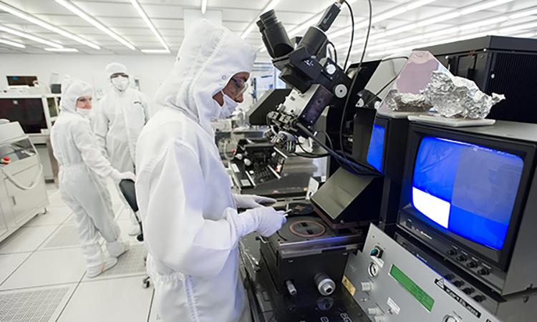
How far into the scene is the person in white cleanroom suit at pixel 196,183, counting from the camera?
1031mm
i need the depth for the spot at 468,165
862mm
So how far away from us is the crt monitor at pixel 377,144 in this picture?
1128mm
